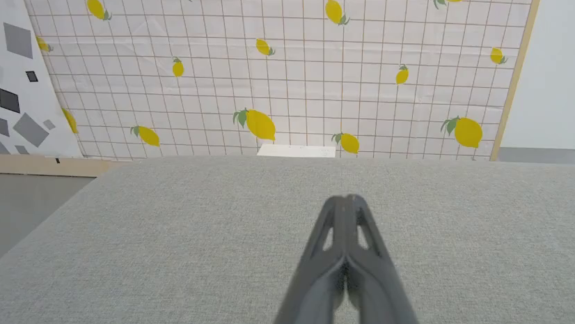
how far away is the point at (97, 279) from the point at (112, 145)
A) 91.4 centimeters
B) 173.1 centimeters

A) 91.4 centimeters

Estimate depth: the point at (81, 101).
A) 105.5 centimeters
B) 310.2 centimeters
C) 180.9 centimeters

A) 105.5 centimeters

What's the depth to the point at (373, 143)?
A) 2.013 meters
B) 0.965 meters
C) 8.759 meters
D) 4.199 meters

B) 0.965 meters

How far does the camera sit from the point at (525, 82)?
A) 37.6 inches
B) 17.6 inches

A) 37.6 inches

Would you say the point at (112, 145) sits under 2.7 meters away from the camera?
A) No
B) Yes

B) Yes

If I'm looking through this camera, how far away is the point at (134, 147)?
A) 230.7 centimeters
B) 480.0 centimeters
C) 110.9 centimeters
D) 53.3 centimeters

C) 110.9 centimeters

